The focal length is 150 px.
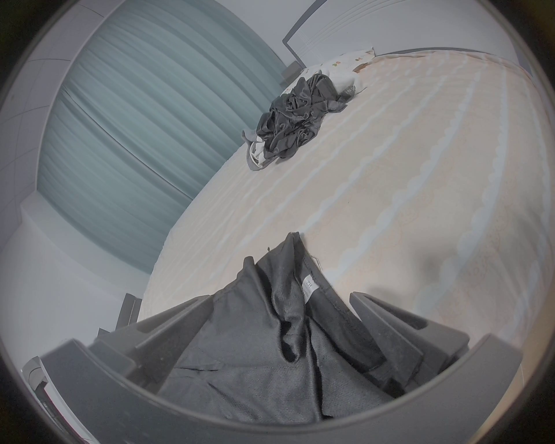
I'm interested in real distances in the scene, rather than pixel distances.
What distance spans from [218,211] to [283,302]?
423 mm

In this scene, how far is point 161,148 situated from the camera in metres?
1.170

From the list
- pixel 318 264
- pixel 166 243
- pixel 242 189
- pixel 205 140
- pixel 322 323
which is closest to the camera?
pixel 322 323

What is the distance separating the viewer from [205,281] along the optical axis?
294 mm

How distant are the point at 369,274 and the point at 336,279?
0.032 metres

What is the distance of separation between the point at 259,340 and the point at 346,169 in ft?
0.792

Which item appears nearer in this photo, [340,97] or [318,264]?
[318,264]

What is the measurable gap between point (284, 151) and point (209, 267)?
0.328 m

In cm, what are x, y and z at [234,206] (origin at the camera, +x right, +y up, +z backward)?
(-12.3, 4.7, -41.9)

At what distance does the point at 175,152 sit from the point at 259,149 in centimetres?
138.4

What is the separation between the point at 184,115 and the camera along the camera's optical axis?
108.1cm

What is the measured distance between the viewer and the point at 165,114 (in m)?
1.011

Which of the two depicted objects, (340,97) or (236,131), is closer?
(340,97)

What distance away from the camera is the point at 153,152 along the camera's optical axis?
3.808ft

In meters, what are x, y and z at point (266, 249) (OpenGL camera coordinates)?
(-0.016, -0.040, -0.223)

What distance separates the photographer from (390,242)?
0.382ft

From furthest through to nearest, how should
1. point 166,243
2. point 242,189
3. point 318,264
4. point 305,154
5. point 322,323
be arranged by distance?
point 166,243 > point 242,189 > point 305,154 > point 318,264 > point 322,323

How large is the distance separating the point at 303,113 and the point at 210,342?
0.529m

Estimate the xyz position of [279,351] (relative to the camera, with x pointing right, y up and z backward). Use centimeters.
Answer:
(0.2, -10.6, -10.0)

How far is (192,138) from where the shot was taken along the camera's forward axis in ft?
4.039

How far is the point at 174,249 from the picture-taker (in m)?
0.710

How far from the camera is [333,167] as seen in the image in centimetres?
22.7

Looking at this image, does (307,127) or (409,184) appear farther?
(307,127)
